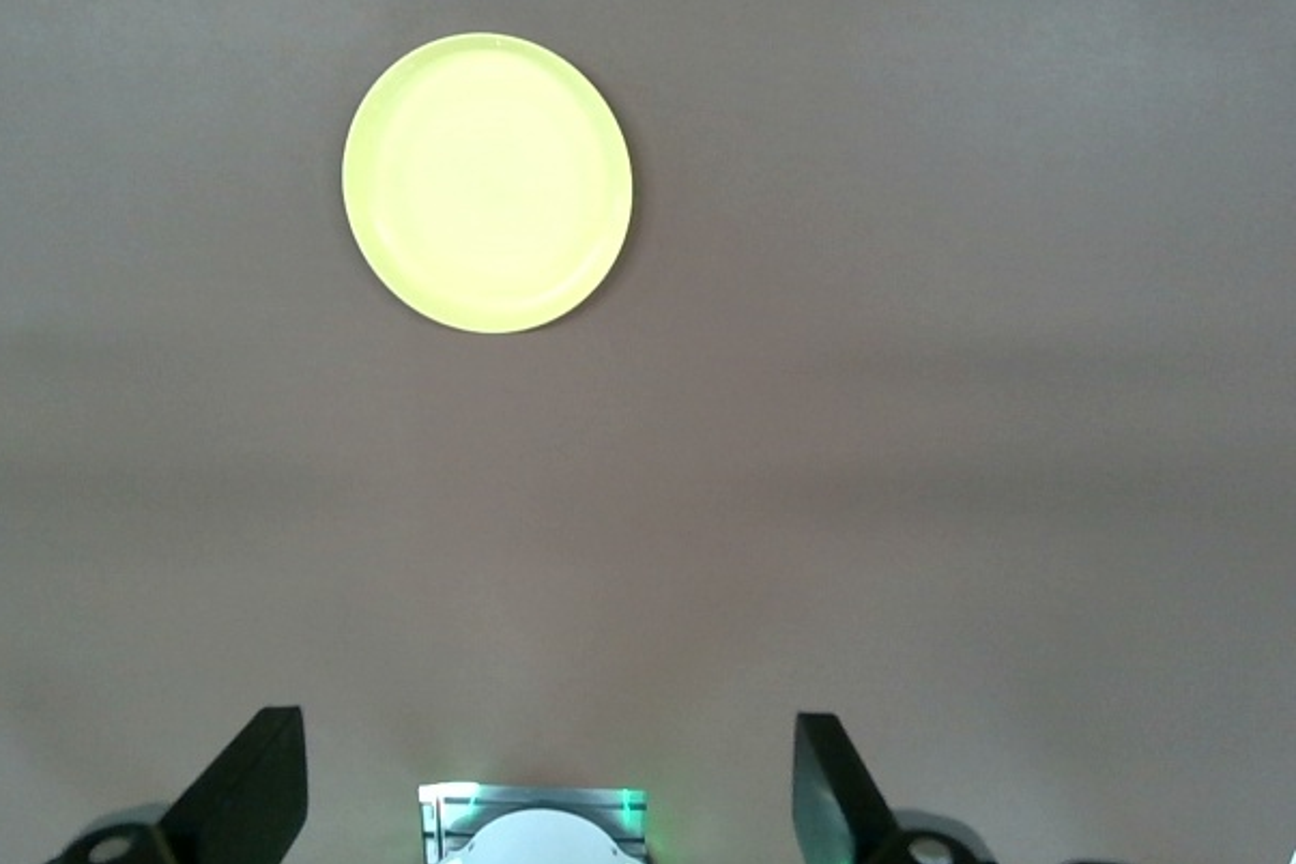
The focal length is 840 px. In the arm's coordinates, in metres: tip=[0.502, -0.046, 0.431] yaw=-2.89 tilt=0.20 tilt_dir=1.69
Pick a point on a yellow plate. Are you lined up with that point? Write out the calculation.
Yellow plate: at (486, 170)
Spot straight below the gripper: (606, 324)
Offset right in the image: about -0.076 m
Offset up in the image: about 0.102 m
Image right, in the arm's axes = (cos(yaw), sin(yaw)) = (cos(-2.89), sin(-2.89)) = (-0.969, -0.249)
Image up, in the arm's axes = (-sin(yaw), cos(yaw)) = (0.249, -0.969)
Move = offset right * image right + offset up * image up = -0.076 * (-0.969, -0.249) + 0.102 * (0.249, -0.969) = (0.099, -0.080) m
Goal = tip + move = (0.502, -0.046) + (0.099, -0.080) = (0.601, -0.126) m
Length of the move = sqrt(0.099^2 + (-0.080)^2) = 0.127 m
Lined up (within 0.02 m)? 0.127 >= 0.02, so no
